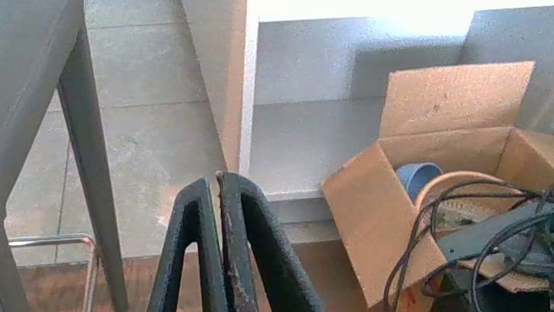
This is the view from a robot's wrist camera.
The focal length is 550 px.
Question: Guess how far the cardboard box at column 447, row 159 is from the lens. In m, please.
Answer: 1.006 metres

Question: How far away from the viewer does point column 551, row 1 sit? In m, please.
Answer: 0.875 metres

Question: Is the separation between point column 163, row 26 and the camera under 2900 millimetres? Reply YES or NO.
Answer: YES

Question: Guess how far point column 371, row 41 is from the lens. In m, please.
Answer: 1.262 metres

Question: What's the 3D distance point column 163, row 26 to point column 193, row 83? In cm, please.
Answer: 45.9 centimetres

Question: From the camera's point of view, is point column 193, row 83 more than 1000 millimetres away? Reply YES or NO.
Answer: YES

